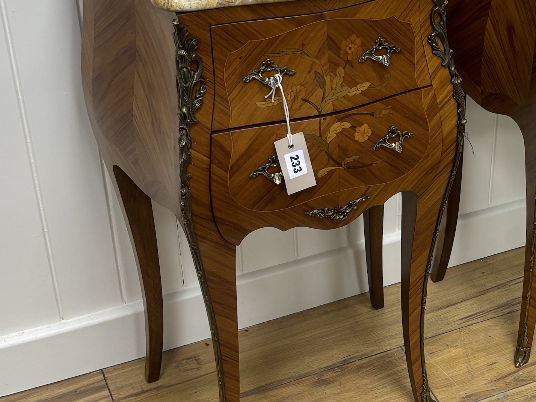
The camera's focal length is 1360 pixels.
How long is the drawer seen at (326, 151) in reality?
1. 0.17m
2. 0.51m
3. 0.29m
Answer: 3.
Between the cabriole leg seen at (223, 337) and the bedside chest seen at (267, 76), what's the distance?
1. 0.62m
2. 0.41m
Answer: 2.
How much jaw opening does the auction tag seen at (295, 163) require?
1. 0.02m
2. 0.04m
3. 0.01m
4. 0.07m
Answer: 2.
How long is the auction tag seen at (295, 163) in actual size?
1. 0.05m
2. 0.02m
3. 0.03m
4. 0.07m
Answer: 4.
How far is the drawer seen at (326, 151) from me, looking through this camera?
1. 1.77m
2. 1.22m
Answer: 1.
